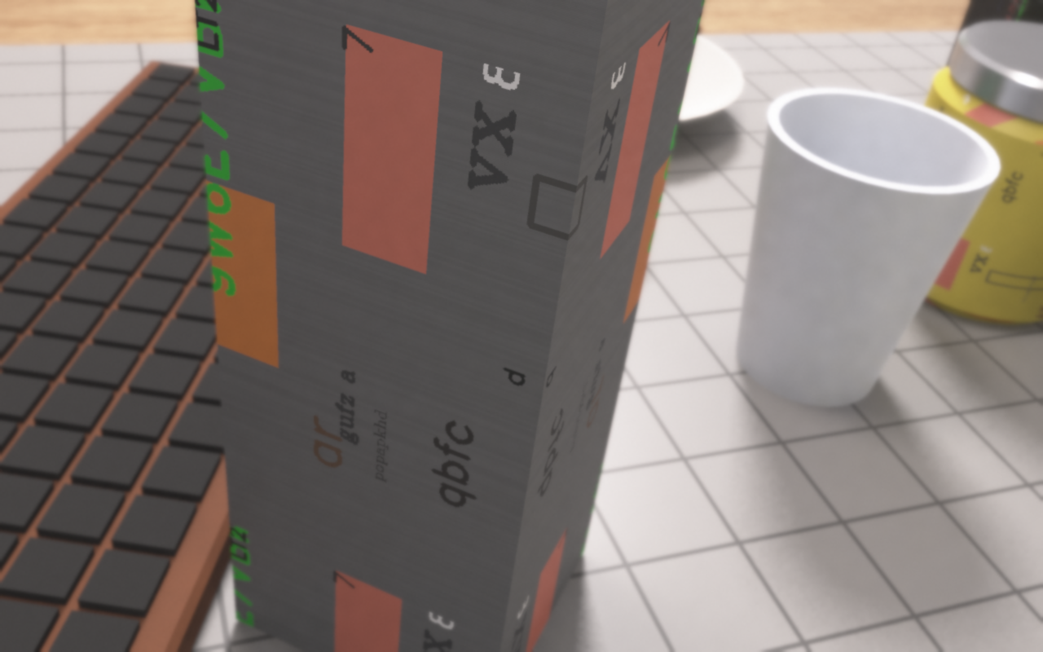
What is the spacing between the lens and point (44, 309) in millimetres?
337

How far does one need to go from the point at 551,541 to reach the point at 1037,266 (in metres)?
0.256

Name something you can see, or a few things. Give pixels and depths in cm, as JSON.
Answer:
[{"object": "cup", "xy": [850, 236], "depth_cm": 31.8}]

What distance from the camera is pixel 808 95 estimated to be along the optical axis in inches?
13.98

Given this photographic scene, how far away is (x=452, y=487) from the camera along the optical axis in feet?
0.682

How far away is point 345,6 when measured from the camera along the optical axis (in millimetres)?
162

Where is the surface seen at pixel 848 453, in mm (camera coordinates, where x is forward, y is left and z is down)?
(347, -108, 42)

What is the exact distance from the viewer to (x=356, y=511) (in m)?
0.224

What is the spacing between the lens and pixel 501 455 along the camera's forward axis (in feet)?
0.649

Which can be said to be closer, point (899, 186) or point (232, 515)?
point (232, 515)

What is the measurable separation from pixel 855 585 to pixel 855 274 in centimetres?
9.4

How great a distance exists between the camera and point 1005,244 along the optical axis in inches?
15.61

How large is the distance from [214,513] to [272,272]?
0.339 ft

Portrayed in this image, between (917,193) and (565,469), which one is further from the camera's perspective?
(917,193)

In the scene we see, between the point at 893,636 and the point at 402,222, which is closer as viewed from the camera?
the point at 402,222

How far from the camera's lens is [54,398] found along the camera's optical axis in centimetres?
30.0

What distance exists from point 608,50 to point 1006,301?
0.312 m

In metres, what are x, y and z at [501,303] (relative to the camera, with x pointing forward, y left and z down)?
(0.179, 0.003, -0.004)
